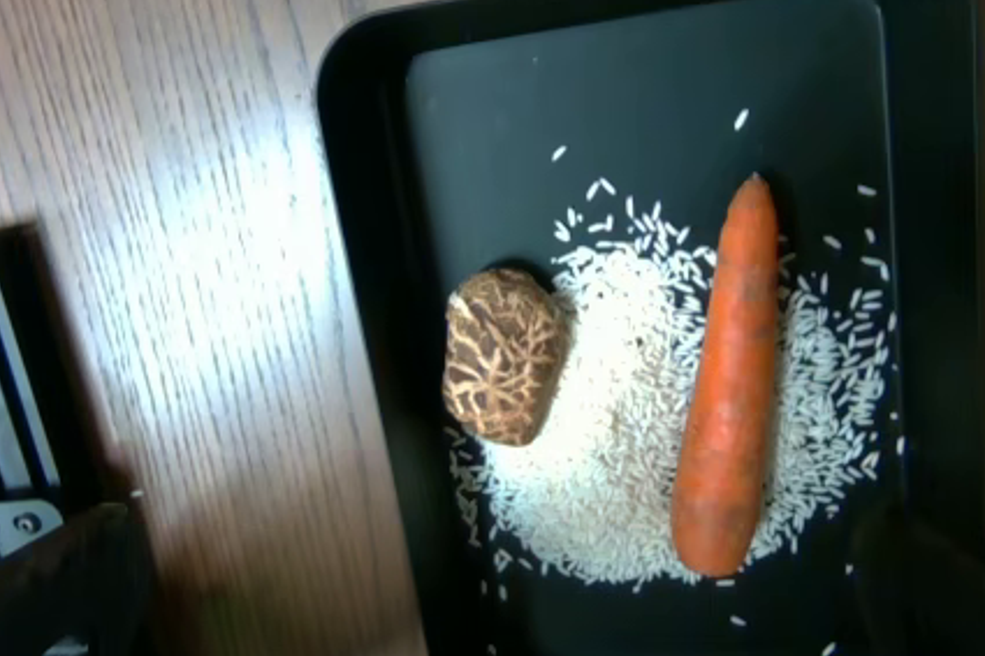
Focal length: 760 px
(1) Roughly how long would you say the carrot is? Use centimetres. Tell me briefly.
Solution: Approximately 13.6 cm.
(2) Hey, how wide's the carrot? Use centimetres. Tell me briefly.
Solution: I'd say 2.3 cm.
